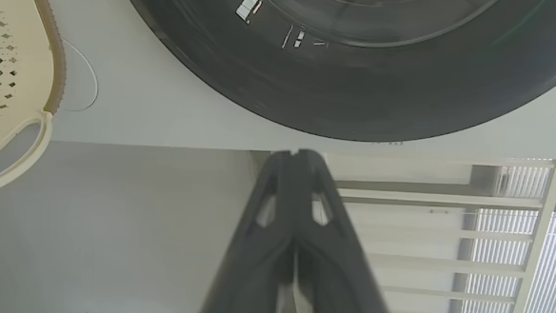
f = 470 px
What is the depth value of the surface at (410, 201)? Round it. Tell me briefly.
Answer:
Close to 172 cm.
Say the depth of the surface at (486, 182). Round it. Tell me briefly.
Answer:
Depth: 157 cm.
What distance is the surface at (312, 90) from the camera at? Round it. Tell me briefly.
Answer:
It's 43 cm away.
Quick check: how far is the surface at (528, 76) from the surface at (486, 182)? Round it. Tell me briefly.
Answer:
I get 131 cm.
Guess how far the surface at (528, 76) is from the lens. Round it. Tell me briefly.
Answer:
Somewhere near 38 cm.
